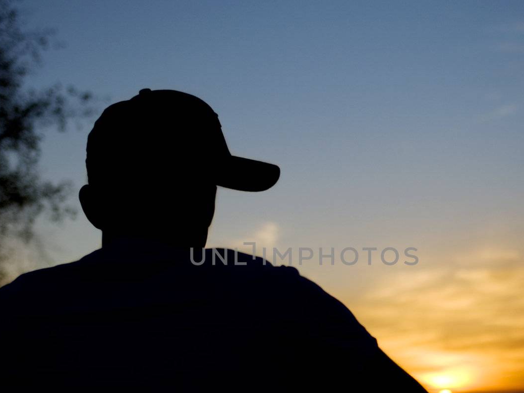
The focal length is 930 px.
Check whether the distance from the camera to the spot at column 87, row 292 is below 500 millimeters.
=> no
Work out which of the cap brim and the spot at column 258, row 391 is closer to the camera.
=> The spot at column 258, row 391 is closer.
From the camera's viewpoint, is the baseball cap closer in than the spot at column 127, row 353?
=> no
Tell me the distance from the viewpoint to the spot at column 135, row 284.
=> That's 921 millimeters.
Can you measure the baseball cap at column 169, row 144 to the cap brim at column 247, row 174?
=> That's roughly 134 millimeters.
